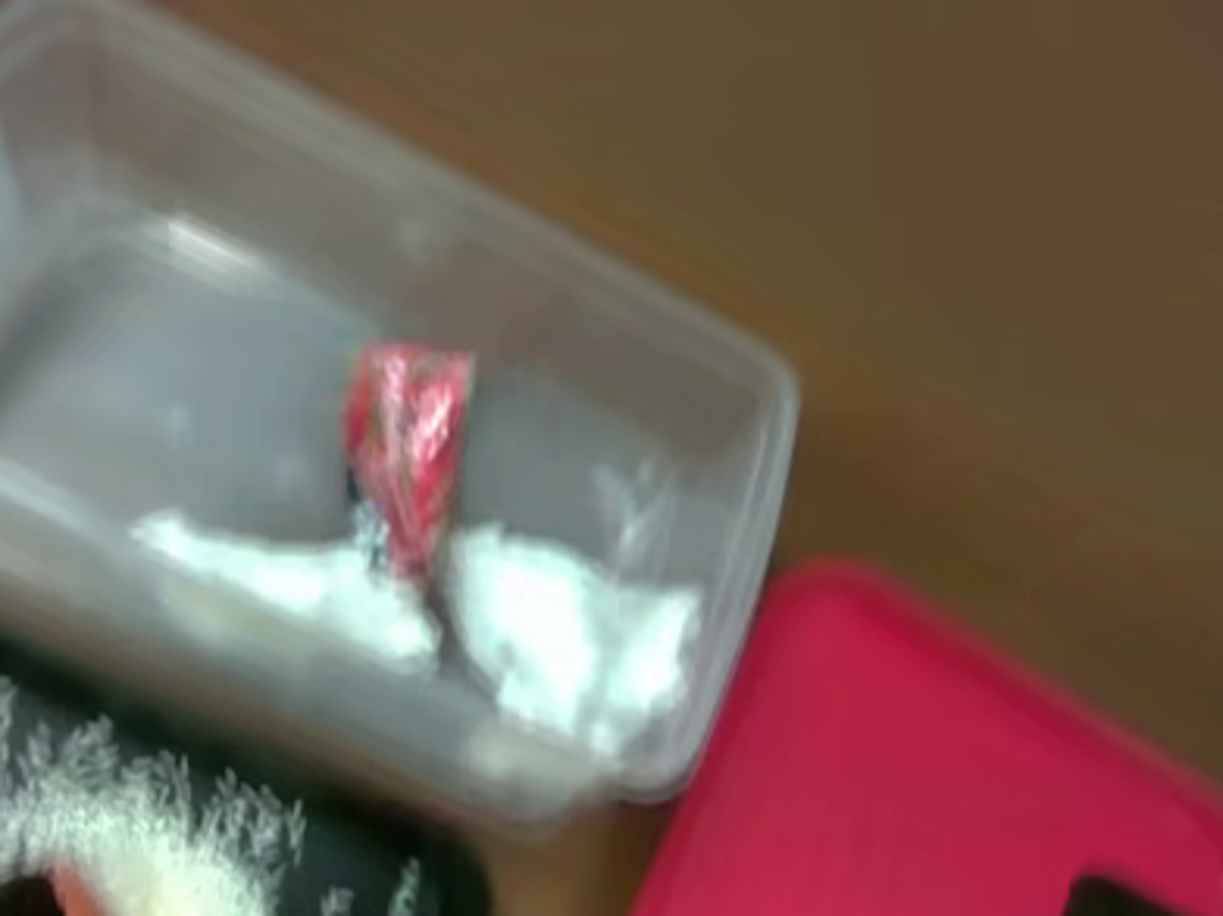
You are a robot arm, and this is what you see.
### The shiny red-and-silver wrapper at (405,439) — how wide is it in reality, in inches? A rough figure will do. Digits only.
2

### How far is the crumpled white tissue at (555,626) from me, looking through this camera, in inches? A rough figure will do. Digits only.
15

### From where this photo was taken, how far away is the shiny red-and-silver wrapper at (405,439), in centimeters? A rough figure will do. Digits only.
43

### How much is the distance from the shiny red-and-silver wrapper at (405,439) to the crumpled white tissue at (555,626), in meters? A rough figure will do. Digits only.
0.11

